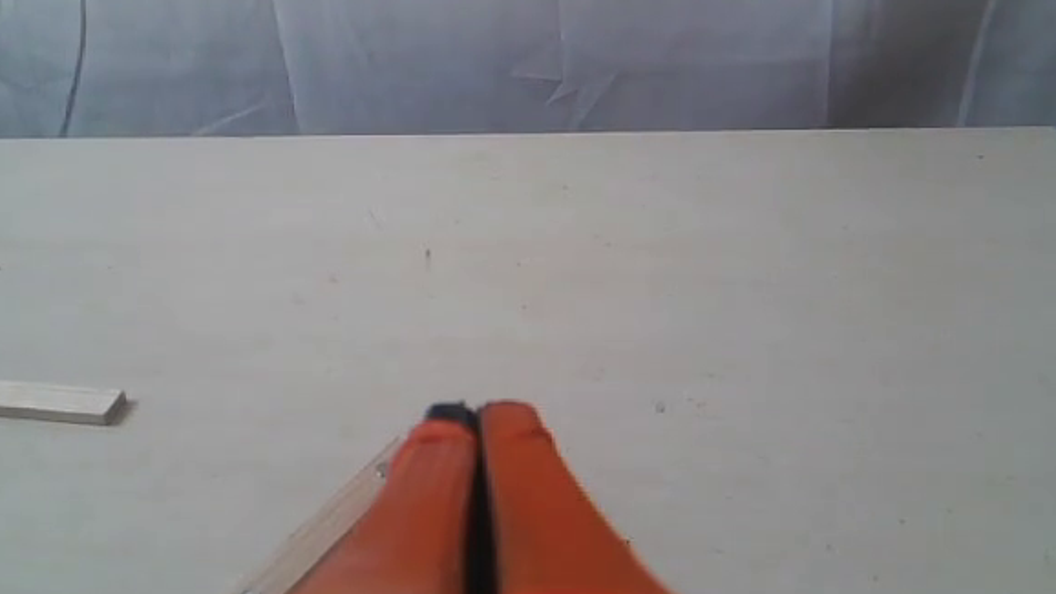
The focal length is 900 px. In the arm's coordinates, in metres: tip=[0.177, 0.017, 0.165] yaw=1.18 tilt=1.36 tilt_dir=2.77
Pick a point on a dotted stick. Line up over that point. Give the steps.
Dotted stick: pixel (306, 543)
Spot straight below the gripper: below the picture
Gap right in the picture ≈ -0.082 m
Gap up in the picture ≈ 0.152 m
Picture right, in the arm's axes = (cos(yaw), sin(yaw)) = (cos(1.18), sin(1.18)) = (0.381, 0.925)
Picture up, in the arm's axes = (-sin(yaw), cos(yaw)) = (-0.925, 0.381)
Move = gap right × picture right + gap up × picture up = -0.082 × (0.381, 0.925) + 0.152 × (-0.925, 0.381) = (-0.172, -0.018) m
Goal = tip + move = (0.177, 0.017) + (-0.172, -0.018) = (0.005, -0.001) m
Length of the move = √((-0.172)² + (-0.018)²) = 0.173 m
Lined up already (within 0.02 m)? 0.173 ≥ 0.02, so no
